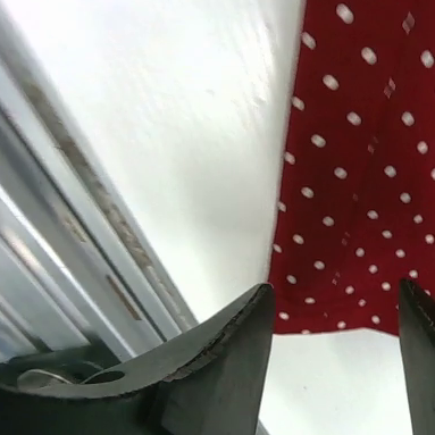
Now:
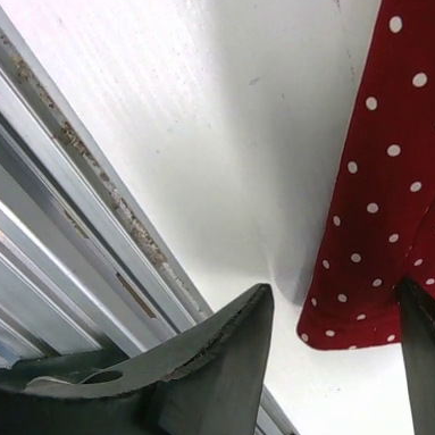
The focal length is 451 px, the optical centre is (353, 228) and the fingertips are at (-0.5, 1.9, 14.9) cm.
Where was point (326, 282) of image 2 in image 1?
[275, 266]
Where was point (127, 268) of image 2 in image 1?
[117, 270]
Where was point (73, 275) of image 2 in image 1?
[70, 275]
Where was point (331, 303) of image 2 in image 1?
[282, 285]
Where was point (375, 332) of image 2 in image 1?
[326, 317]
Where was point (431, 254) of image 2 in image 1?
[368, 242]
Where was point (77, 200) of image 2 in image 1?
[77, 205]
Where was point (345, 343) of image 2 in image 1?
[299, 327]
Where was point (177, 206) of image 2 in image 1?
[157, 207]
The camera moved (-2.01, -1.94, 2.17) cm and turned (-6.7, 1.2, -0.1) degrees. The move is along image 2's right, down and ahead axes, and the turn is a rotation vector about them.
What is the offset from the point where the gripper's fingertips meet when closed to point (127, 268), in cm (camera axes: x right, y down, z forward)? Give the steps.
In image 1: (117, 270)
Lens distortion: small
Without the rotation = (117, 270) rotated by (6.7, -1.2, 0.1) degrees = (106, 217)
Disparity in y = 217 - 268 = -51 px
Pixels from centre = 217 - 228 = -11 px
Depth = (focal length * move down - pixels from centre * move ahead) / disparity = (451 * (-1.94) - (-11) * 2.17) / (-51) = (-874.94 - (-23.87)) / (-51) = -851.07 / (-51) = 16.7 cm
Right of the camera = (x - centre x) * depth / focal length = (127 - 353) * 16.7 / 451 = -8.4 cm
Down from the camera = (y - centre y) * depth / focal length = (268 - 228) * 16.7 / 451 = 1.5 cm
From the fingertips = (right, down, depth) - fingertips = (-8.4, 1.5, 16.7) - (-0.5, 1.9, 14.9) = (-7.9, -0.4, 1.8) cm
Between the fingers? no
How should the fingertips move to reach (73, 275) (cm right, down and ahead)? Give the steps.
In image 1: (70, 275)
Lens distortion: small
Without the rotation = (70, 275) rotated by (6.7, -1.2, 0.1) degrees = (58, 222)
Disparity in y = 222 - 275 = -53 px
Pixels from centre = 222 - 228 = -6 px
Depth = (focal length * move down - pixels from centre * move ahead) / disparity = (451 * (-1.94) - (-6) * 2.17) / (-53) = (-874.94 - (-13.02)) / (-53) = -861.92 / (-53) = 16.3 cm
Right of the camera: about -10.3 cm
Down from the camera: about 1.7 cm
From the fingertips = (right, down, depth) - fingertips = (-10.3, 1.7, 16.3) - (-0.5, 1.9, 14.9) = (-9.8, -0.2, 1.4) cm
Between the fingers? no
